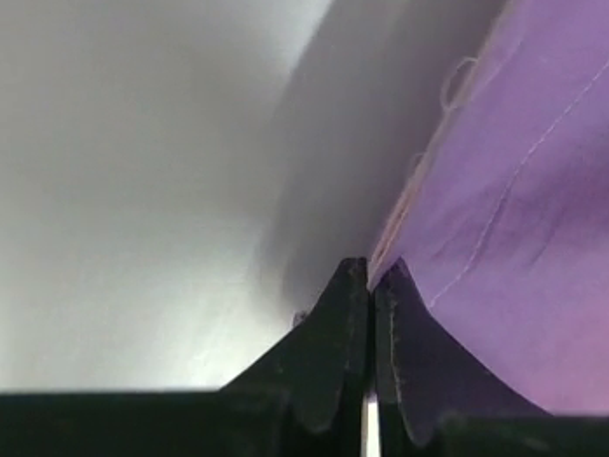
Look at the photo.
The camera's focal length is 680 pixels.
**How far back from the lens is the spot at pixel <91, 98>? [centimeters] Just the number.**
11.9

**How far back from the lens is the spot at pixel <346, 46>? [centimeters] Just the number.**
12.3

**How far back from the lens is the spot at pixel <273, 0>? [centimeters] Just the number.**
11.5

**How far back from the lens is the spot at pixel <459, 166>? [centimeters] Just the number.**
14.3

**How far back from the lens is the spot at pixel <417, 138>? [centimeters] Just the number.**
13.9

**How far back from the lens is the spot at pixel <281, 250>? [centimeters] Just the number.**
14.9

